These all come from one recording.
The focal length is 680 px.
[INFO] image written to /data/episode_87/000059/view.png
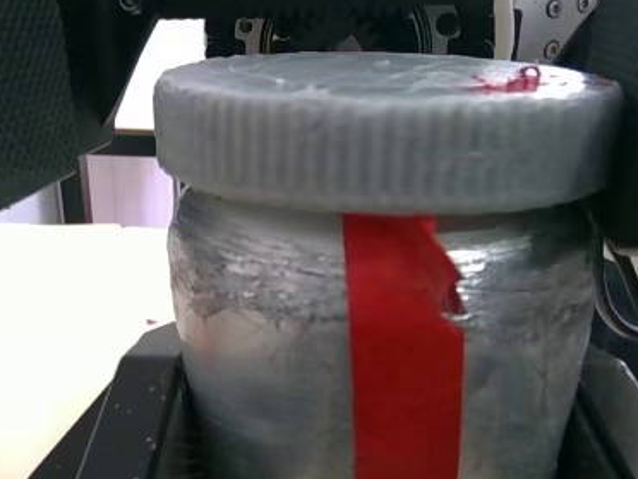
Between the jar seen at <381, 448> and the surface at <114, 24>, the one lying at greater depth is the surface at <114, 24>.
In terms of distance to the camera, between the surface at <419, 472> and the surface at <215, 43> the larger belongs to the surface at <215, 43>.
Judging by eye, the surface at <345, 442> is 0.06 metres from the camera.
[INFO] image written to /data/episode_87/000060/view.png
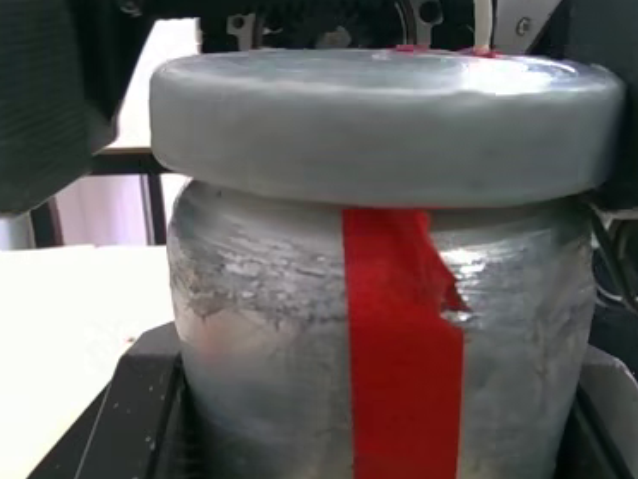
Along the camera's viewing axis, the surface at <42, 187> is 0.09 metres out.
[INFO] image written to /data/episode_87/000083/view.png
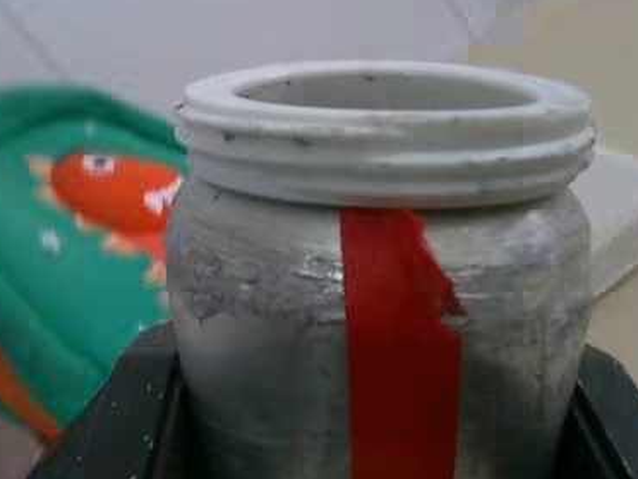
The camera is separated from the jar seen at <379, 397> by 0.06 metres.
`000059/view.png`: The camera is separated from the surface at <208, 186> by 0.06 metres.
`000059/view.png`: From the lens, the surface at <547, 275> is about 0.06 metres away.
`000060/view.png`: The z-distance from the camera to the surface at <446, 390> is 0.06 metres.
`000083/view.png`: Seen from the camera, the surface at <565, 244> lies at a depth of 0.06 metres.
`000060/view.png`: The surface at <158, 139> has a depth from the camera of 0.07 metres.
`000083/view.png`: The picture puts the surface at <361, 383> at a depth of 0.06 metres.
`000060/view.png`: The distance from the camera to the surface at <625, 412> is 0.07 metres.
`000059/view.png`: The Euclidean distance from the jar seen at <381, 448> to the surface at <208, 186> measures 0.03 metres.
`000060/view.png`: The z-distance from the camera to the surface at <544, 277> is 0.06 metres.
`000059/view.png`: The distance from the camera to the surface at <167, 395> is 0.07 metres.
